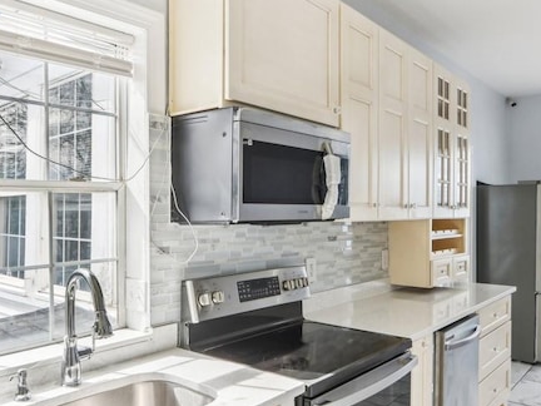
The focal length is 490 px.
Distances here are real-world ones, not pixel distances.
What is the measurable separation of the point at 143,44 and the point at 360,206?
1.16 m

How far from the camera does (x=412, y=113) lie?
105 inches

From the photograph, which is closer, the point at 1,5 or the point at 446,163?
the point at 1,5

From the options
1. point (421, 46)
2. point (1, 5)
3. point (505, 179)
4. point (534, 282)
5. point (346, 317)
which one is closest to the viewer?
point (1, 5)

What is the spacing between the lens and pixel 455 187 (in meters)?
3.18

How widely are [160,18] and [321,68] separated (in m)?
0.65

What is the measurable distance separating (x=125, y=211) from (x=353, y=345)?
39.8 inches

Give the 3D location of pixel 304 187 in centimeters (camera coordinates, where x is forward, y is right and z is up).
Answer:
(184, 13, 6)

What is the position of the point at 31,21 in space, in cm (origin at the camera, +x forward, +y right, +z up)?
(155, -75, 57)

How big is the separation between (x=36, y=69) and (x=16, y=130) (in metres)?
0.22

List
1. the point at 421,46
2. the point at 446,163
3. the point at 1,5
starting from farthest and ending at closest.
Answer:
the point at 421,46 → the point at 446,163 → the point at 1,5

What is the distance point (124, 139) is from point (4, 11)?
538 millimetres

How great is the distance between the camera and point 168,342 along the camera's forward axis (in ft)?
5.85

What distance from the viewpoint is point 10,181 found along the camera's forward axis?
4.92 ft

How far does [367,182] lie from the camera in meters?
2.30

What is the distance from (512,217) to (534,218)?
0.57ft

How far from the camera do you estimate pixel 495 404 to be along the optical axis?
2999 mm

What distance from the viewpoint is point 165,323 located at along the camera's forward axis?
1784mm

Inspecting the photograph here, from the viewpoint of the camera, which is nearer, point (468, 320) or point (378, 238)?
point (468, 320)

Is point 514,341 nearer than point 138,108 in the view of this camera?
No

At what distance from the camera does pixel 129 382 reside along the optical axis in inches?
58.2

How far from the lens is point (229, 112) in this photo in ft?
5.23

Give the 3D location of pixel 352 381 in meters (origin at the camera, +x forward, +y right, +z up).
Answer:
(1.62, 0.28, -0.60)
